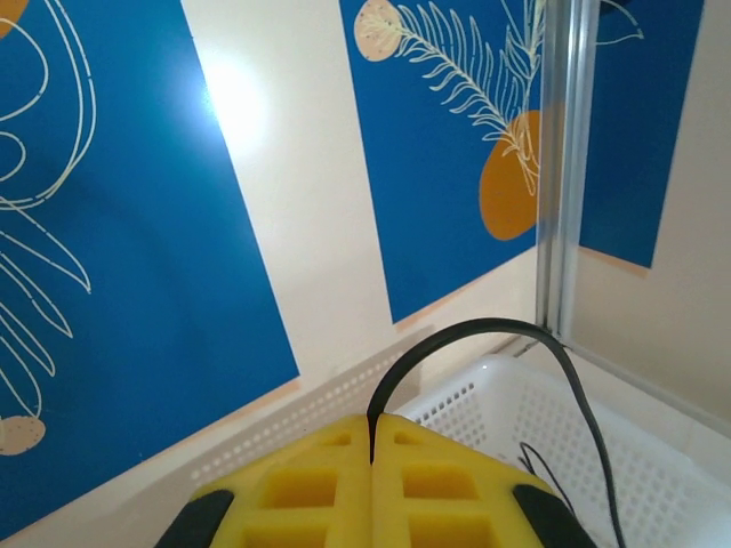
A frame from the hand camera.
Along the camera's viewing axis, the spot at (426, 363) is 0.585 meters out.
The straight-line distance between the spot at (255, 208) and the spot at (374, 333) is 0.211 meters.
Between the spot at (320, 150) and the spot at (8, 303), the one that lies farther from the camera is the spot at (320, 150).
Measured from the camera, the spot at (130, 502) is 0.422 meters away.
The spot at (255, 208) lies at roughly 0.388 meters from the camera.
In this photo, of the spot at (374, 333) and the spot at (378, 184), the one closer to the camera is the spot at (378, 184).
